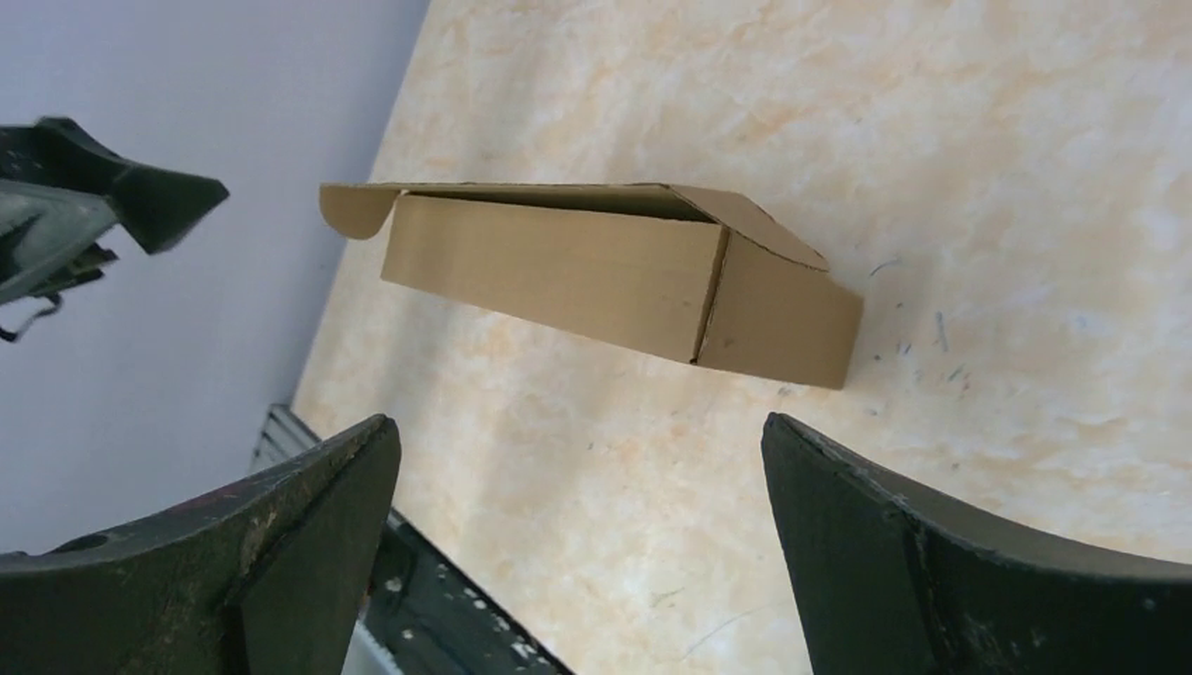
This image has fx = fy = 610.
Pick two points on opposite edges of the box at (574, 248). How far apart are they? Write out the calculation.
True size ≈ 34.9 cm
Endpoints: (321, 194), (860, 310)
Size in the image = √((860 - 321)² + (310 - 194)²) = 551 px
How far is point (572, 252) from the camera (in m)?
0.300
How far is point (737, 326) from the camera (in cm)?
27.0
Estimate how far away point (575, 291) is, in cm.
29.8
